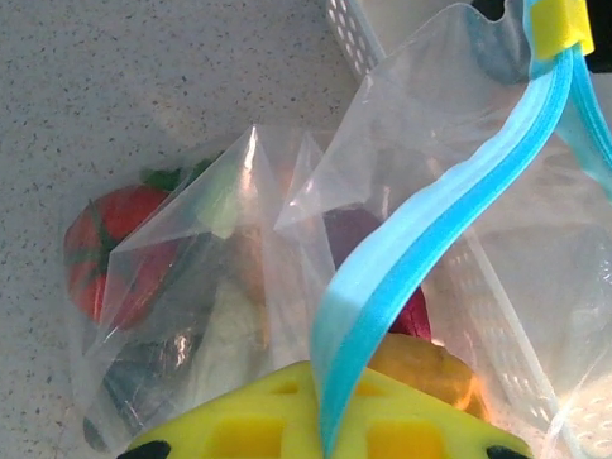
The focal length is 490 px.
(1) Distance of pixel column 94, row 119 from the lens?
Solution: 34.4 cm
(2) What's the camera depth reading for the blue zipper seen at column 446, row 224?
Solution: 7.9 cm
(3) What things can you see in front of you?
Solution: I can see a clear zip bag with fruit- and vegetable-like items in it, a white perforated basket, a speckled grey surface and yellow gripper parts.
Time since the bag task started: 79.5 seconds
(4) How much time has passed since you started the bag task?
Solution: 79.5 seconds
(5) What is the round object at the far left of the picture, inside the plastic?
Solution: A red tomato, possibly a toy
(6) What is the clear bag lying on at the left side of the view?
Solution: The clear bag is lying on a speckled grey surface.
